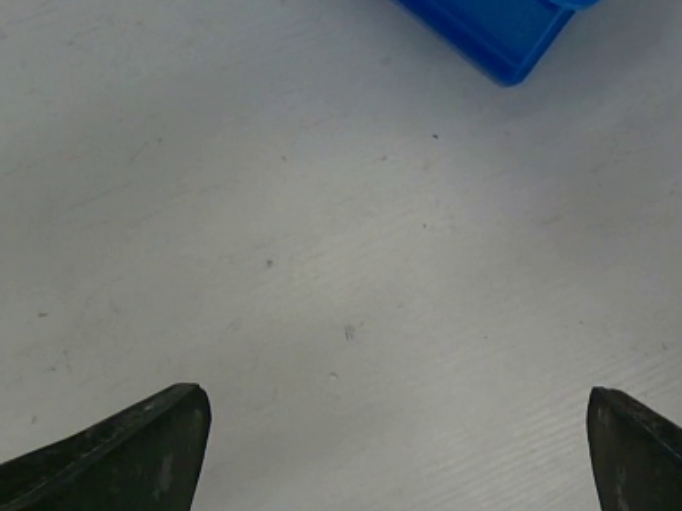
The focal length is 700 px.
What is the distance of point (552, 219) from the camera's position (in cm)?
31.2

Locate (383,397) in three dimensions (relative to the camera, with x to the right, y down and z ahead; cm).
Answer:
(1.9, 6.2, 29.9)

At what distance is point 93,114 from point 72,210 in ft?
0.137

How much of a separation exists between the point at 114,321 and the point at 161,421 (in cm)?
18.3

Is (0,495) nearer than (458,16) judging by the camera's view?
Yes

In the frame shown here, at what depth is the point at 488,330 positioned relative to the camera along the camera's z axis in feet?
0.996

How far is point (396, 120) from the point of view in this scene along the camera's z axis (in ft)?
1.038

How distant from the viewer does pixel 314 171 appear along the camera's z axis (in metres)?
0.312

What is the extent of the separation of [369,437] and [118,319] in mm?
116

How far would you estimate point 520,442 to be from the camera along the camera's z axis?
29.7 centimetres

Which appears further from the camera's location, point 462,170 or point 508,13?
point 462,170

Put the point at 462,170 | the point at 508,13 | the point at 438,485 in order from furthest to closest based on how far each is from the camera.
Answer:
the point at 462,170 > the point at 438,485 > the point at 508,13

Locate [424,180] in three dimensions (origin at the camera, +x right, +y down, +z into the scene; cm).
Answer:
(3.8, -3.3, 31.3)

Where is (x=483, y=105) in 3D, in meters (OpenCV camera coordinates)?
(0.065, -0.067, 0.318)

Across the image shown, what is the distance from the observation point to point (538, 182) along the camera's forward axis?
31.4 cm

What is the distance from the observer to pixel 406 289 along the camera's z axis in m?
0.306

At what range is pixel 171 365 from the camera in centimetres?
29.9

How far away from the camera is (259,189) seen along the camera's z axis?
0.311m

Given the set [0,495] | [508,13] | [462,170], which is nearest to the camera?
[0,495]

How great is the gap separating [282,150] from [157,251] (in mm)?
68

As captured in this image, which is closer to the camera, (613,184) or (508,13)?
(508,13)

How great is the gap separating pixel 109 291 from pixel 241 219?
0.062 meters

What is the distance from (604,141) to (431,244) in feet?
0.311
